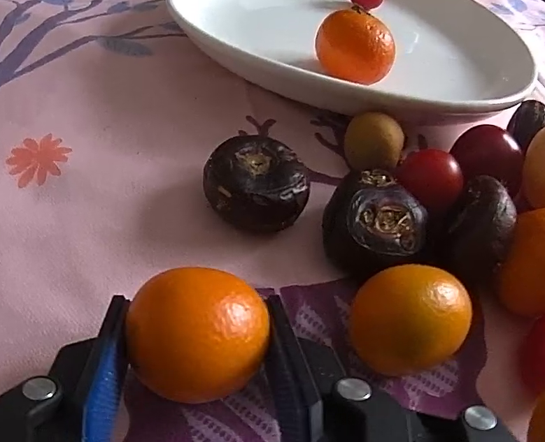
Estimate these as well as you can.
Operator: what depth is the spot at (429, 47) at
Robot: 28.9cm
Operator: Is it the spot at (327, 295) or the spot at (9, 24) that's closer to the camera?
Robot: the spot at (327, 295)
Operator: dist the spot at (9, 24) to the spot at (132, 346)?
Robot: 31.3cm
